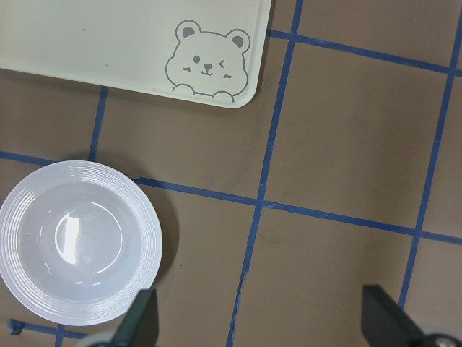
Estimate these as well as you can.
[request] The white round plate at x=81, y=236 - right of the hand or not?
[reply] no
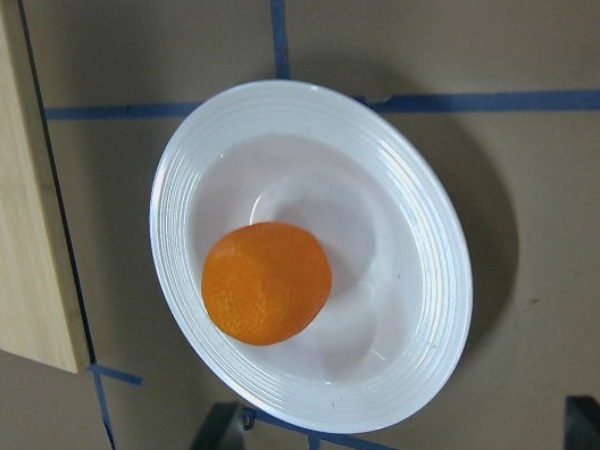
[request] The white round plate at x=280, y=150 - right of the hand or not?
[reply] no
